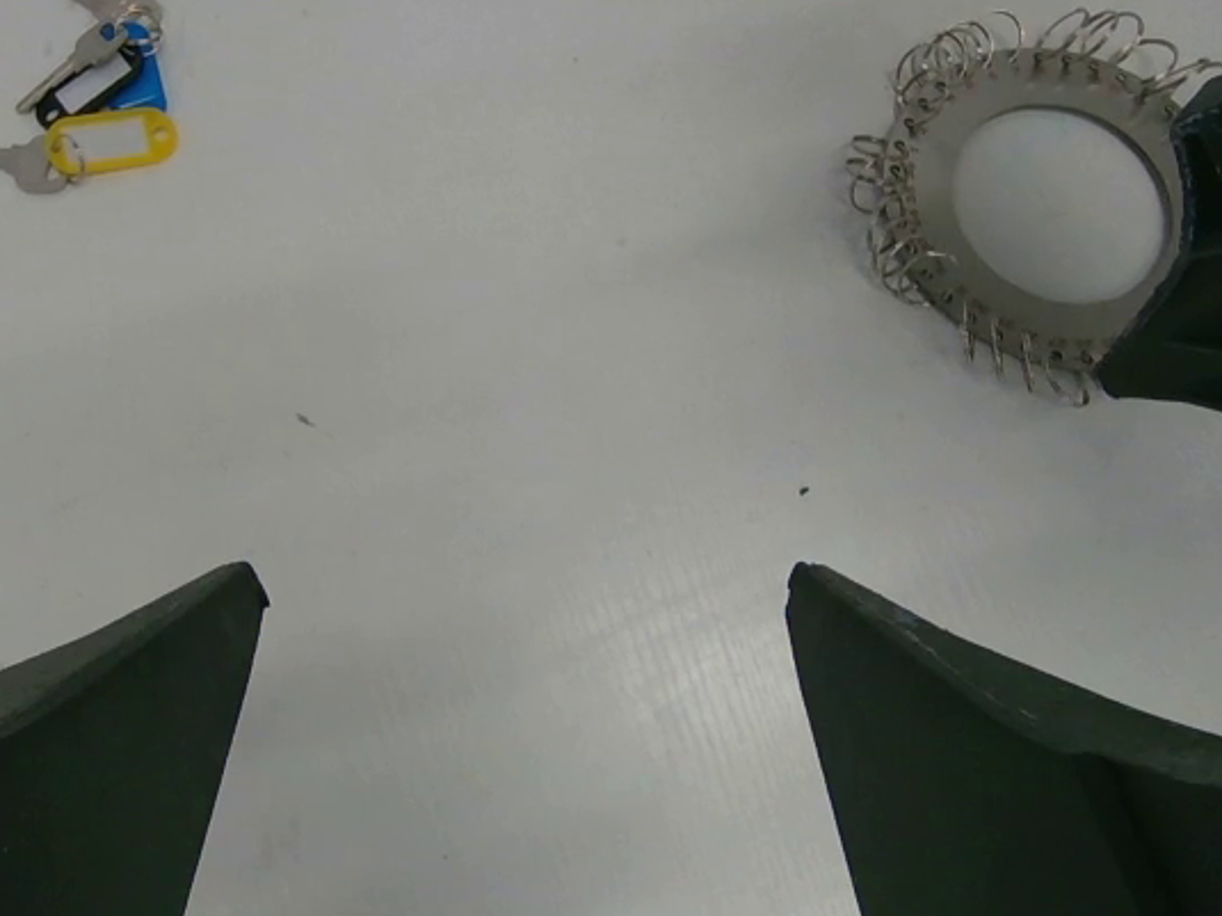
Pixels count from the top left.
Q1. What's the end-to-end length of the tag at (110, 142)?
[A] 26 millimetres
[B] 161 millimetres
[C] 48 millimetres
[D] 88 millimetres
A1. [C]

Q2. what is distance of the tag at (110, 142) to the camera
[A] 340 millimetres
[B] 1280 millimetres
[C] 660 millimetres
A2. [A]

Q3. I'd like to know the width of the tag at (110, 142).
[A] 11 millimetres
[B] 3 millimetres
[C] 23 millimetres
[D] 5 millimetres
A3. [C]

